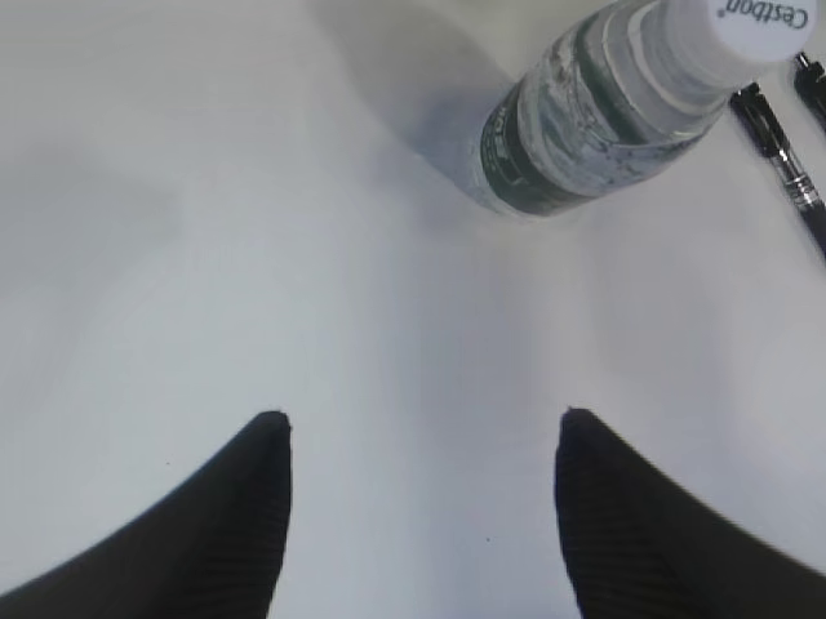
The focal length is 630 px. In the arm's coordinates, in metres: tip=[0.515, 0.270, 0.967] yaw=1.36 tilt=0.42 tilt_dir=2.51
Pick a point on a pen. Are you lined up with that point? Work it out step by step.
Pen: at (750, 103)
Where the gripper would land: (350, 361)
Gap right in the image ≈ 0.209 m
Gap up in the image ≈ 0.135 m
Image right, in the arm's axes = (cos(yaw), sin(yaw)) = (cos(1.36), sin(1.36)) = (0.209, 0.978)
Image up, in the arm's axes = (-sin(yaw), cos(yaw)) = (-0.978, 0.209)
Move = gap right · image right + gap up · image up = 0.209 · (0.209, 0.978) + 0.135 · (-0.978, 0.209) = (-0.088, 0.233) m
New position = tip + move = (0.515, 0.270) + (-0.088, 0.233) = (0.427, 0.503) m
Distance to move = √((-0.088)² + 0.233²) = 0.249 m
Lined up (within 0.02 m)? 0.249 ≥ 0.02, so no
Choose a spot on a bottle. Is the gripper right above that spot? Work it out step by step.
Bottle: at (633, 87)
Where the gripper would land: (350, 361)
Gap right in the image ≈ 0.069 m
Gap up in the image ≈ 0.090 m
Image right, in the arm's axes = (cos(yaw), sin(yaw)) = (cos(1.36), sin(1.36)) = (0.209, 0.978)
Image up, in the arm's axes = (-sin(yaw), cos(yaw)) = (-0.978, 0.209)
Move = gap right · image right + gap up · image up = 0.069 · (0.209, 0.978) + 0.090 · (-0.978, 0.209) = (-0.074, 0.086) m
New position = tip + move = (0.515, 0.270) + (-0.074, 0.086) = (0.441, 0.356) m
Distance to move = √((-0.074)² + 0.086²) = 0.113 m
Lined up (within 0.02 m)? 0.113 ≥ 0.02, so no
